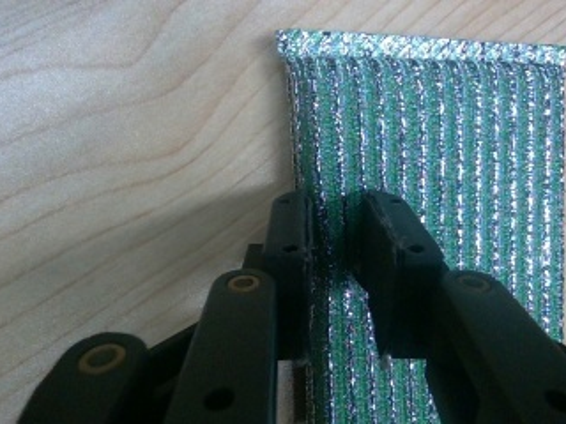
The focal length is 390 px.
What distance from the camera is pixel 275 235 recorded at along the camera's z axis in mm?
79

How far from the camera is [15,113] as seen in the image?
96 mm

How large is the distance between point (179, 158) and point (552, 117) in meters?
0.11

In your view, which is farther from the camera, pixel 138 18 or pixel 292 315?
pixel 138 18

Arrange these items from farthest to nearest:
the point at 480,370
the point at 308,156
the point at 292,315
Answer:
1. the point at 308,156
2. the point at 292,315
3. the point at 480,370

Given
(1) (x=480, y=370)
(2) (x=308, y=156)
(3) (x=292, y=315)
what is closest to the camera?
(1) (x=480, y=370)

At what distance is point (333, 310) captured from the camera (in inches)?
3.87

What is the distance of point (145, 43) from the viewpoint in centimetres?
10.3

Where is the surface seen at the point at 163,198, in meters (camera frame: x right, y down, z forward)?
(-0.032, -0.004, 0.106)

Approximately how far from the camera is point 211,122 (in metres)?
0.11

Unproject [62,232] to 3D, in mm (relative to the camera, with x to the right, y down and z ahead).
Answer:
(-56, 5, 100)

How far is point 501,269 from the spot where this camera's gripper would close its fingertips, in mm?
53

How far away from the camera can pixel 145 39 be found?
0.337 ft

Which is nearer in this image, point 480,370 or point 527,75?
point 480,370

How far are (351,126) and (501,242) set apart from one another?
0.198 feet

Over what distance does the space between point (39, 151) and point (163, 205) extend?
0.03 m

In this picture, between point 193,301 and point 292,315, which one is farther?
point 193,301

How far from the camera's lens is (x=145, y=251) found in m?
0.10

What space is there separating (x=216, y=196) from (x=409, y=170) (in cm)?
5.4

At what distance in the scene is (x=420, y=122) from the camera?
10.2 centimetres

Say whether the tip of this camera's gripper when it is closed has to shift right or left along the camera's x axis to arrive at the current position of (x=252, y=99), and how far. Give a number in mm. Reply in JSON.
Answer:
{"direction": "left", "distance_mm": 24}

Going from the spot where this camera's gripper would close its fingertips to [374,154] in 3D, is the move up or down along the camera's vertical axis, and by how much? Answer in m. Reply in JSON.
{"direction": "up", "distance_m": 0.023}

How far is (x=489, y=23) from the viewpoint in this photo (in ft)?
0.42

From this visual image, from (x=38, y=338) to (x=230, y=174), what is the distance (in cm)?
6.5

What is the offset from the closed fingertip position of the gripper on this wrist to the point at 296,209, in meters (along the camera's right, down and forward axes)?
(-0.012, -0.008, -0.024)

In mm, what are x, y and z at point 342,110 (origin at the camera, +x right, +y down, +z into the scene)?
(15, -26, 97)

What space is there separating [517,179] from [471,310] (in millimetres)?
70
